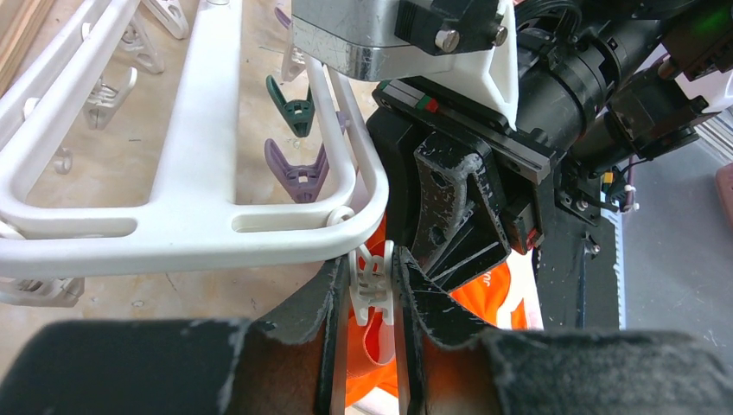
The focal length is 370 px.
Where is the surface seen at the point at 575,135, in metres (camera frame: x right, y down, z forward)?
(0.089, -0.032, 0.163)

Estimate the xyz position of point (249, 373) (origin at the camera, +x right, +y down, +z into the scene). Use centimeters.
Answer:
(-1.4, 1.9, 4.2)

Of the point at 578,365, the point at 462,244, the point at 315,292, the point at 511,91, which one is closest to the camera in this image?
the point at 578,365

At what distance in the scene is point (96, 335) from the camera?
3.3 cm

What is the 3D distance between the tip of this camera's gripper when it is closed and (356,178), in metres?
0.032

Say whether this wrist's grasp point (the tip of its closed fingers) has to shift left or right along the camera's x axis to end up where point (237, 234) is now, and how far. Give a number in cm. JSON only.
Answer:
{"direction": "left", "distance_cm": 4.0}

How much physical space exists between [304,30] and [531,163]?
82mm

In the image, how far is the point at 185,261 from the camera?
105 millimetres

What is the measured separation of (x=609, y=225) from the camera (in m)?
0.468

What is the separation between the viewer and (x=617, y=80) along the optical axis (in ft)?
0.532

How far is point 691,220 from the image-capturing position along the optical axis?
56.6cm

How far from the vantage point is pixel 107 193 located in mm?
243

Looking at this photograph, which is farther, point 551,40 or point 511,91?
point 551,40

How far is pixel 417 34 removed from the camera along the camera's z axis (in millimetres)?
90

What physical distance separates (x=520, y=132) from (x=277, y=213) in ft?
0.287

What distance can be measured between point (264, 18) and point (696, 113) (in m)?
0.427

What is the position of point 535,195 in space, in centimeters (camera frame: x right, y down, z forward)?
(6.6, -0.5, 15.2)

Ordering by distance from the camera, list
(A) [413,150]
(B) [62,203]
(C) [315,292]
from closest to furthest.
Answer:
(C) [315,292] < (A) [413,150] < (B) [62,203]

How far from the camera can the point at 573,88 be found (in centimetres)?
15.2

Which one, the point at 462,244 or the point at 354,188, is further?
the point at 462,244

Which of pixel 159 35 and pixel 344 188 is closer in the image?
pixel 344 188

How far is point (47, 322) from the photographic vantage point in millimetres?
207

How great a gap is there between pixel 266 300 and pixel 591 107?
224 mm

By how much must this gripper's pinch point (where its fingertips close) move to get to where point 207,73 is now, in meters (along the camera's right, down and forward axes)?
(-0.076, -0.081, 0.022)

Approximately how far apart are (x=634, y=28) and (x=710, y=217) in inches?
24.58

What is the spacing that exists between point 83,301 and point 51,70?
0.139 meters

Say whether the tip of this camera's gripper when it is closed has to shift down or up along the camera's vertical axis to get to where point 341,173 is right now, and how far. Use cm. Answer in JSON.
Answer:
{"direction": "up", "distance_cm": 3.2}
